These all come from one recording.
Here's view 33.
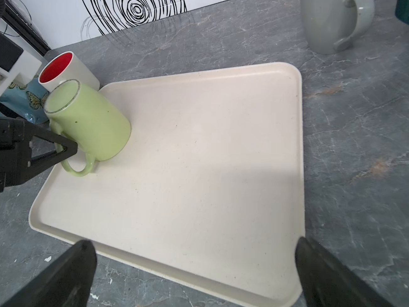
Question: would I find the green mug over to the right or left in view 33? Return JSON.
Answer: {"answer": "left"}

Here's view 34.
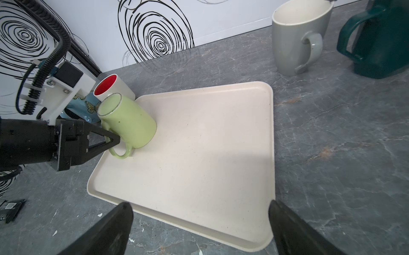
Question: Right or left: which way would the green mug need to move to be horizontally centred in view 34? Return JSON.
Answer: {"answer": "right"}

